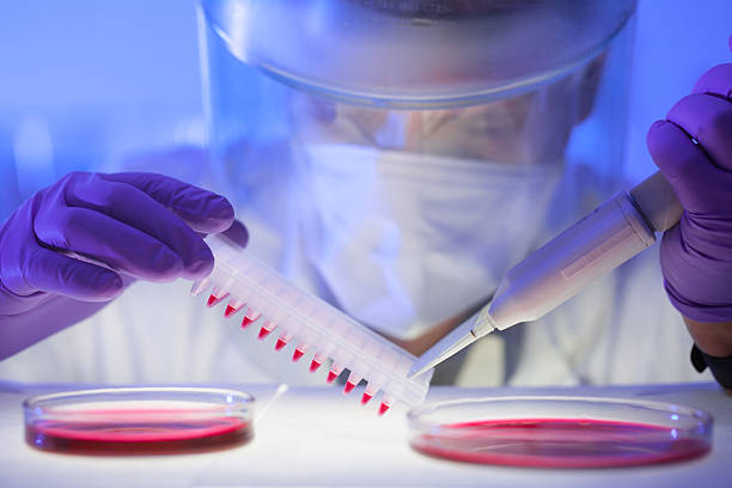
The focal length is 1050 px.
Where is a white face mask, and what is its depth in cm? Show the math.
Position in the image: (418, 230)
Edge pixels: (305, 237), (542, 220)
Apparent size = sqrt((542 - 305)^2 + (237 - 220)^2) = 238 px
Real size ≈ 13.5 cm
Distance from the camera = focal length * real size / apparent size = 1050 * 13.5 / 238 = 59.6 cm
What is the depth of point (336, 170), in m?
0.591
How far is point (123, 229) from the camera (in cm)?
38.2
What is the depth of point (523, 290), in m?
0.346
